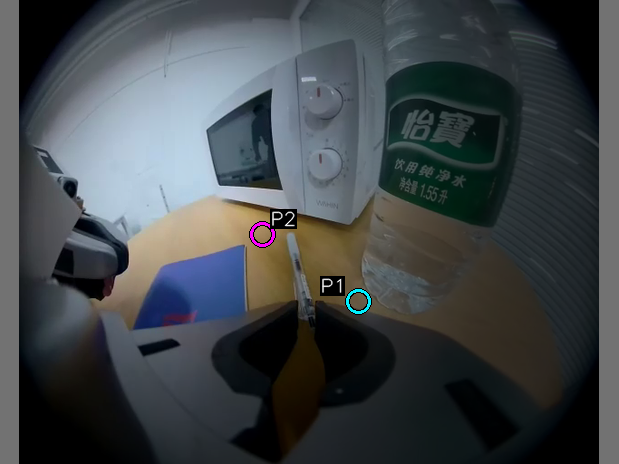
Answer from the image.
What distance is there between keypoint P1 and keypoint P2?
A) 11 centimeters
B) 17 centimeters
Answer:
B
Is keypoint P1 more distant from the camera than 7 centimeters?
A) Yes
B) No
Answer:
A
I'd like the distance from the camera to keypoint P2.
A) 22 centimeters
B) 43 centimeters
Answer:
A
